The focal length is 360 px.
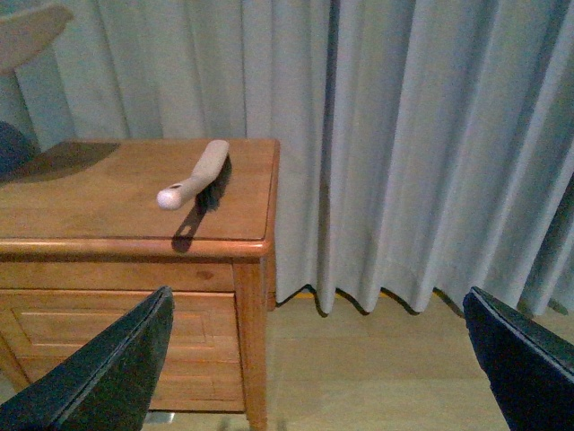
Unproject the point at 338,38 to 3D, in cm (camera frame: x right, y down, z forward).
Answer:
(9.7, -33.8, 66.3)

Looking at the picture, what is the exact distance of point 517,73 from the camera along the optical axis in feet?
2.367

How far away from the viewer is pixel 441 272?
1.039 m

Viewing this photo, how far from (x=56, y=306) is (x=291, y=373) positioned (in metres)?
0.544

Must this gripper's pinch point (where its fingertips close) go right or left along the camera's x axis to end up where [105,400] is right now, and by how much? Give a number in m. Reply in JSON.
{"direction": "left", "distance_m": 0.044}

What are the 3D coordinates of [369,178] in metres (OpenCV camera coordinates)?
(0.197, -0.098, 0.852)

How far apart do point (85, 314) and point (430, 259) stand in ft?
2.572

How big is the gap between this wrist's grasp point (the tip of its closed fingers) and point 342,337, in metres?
0.922

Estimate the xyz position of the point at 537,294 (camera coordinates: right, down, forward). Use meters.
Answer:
(0.725, 0.216, 1.020)

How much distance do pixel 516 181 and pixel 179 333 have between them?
775 millimetres

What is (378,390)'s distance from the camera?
82.5cm

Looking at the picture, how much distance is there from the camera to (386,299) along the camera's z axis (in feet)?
3.542

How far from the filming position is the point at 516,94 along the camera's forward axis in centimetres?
74.2

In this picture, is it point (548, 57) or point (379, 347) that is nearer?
point (548, 57)

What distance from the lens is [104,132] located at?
77.1cm

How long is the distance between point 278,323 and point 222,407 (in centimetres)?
34.7

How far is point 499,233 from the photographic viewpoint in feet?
2.889

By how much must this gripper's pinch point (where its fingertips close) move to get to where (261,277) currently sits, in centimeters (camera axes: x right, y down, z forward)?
(-4.3, 5.8, 39.9)

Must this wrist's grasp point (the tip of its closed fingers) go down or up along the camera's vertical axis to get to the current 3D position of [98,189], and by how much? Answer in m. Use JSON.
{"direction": "up", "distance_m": 0.071}

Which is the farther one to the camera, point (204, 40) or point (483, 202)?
point (483, 202)

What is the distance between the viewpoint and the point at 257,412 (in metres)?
0.664

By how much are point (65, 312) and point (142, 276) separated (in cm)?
15.9

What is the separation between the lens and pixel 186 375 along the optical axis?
63.5cm

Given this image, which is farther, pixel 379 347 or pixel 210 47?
pixel 379 347
